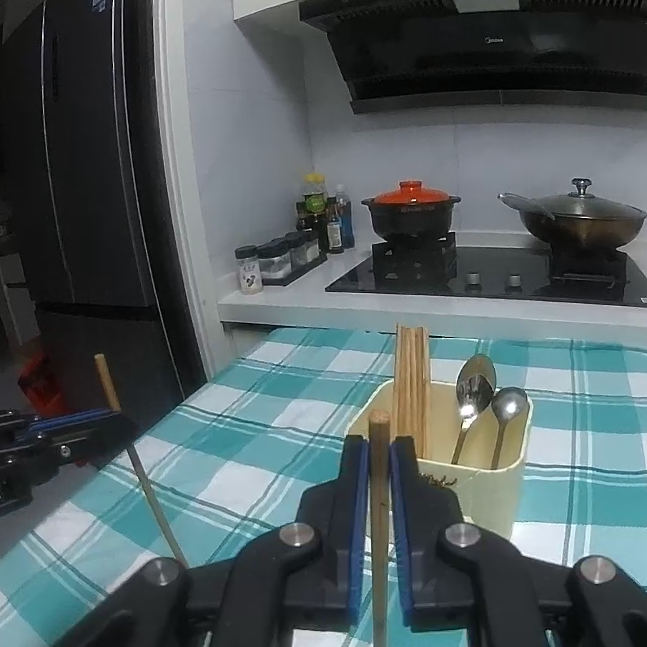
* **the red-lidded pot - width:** 20.0 centimetres.
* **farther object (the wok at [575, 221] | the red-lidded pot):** The red-lidded pot.
